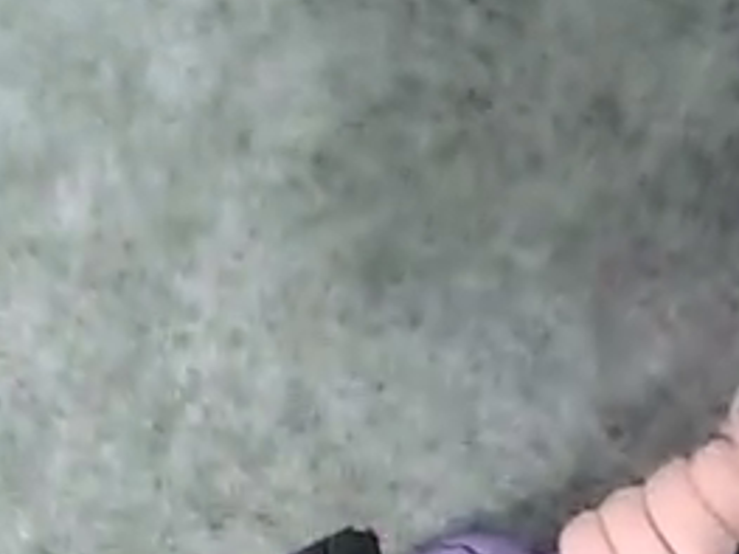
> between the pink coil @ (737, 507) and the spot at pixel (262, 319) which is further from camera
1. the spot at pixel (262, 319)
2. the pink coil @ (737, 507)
1
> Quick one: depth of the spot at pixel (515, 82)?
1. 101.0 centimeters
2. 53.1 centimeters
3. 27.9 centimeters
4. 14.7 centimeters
4
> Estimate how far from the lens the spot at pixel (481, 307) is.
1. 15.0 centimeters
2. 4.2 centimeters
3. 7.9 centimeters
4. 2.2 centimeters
1
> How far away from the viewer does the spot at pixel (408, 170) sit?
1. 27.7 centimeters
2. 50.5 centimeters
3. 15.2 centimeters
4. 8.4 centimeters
3
